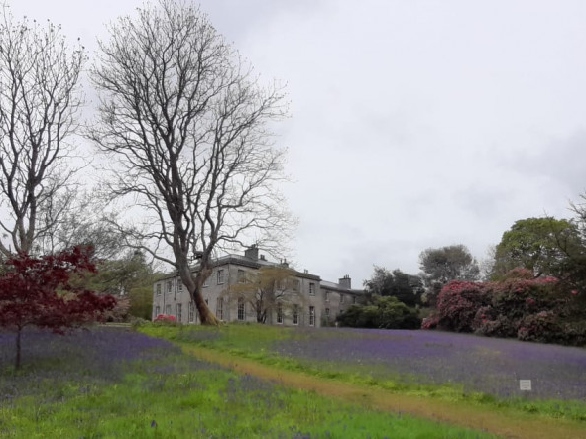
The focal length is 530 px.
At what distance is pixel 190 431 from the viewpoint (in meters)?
6.60

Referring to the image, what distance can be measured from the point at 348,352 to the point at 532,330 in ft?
52.0

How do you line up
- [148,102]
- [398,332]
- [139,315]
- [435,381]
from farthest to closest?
[139,315] → [398,332] → [148,102] → [435,381]

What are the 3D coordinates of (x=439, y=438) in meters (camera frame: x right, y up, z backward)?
(1.81, -2.72, -6.57)

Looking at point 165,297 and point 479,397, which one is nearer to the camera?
point 479,397

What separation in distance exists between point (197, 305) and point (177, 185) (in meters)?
6.41

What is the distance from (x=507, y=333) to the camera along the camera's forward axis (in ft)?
102

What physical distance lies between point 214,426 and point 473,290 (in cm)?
3151

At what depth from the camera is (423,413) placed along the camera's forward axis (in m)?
9.15

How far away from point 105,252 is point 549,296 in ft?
84.6

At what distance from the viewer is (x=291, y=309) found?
151ft

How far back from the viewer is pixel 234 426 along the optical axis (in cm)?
692

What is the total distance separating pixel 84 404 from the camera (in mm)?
7853

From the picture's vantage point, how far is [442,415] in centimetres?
915

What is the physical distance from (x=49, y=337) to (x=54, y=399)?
966 cm

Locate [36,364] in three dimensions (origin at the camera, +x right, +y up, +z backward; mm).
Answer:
(-5693, -3204, -11478)

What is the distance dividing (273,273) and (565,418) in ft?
104

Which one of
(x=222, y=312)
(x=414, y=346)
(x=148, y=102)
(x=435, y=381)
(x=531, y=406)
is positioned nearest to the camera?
(x=531, y=406)

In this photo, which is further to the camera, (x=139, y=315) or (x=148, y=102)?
(x=139, y=315)

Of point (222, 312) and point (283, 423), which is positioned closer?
point (283, 423)

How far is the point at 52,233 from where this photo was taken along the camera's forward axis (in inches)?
1255

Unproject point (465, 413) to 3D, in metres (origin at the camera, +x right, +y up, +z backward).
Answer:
(3.09, -3.49, -9.53)

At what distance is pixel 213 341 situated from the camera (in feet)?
71.1
